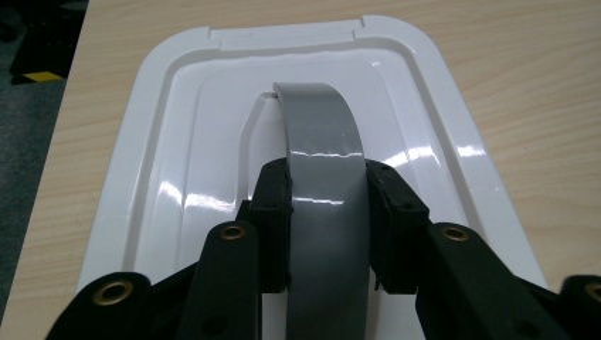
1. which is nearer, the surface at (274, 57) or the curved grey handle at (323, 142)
the curved grey handle at (323, 142)
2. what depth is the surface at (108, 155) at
roughly 0.187 metres
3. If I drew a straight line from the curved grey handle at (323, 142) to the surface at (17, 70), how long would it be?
roughly 1.484 metres
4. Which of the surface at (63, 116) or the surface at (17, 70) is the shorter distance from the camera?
the surface at (63, 116)
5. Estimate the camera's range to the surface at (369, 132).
roughly 0.186 metres
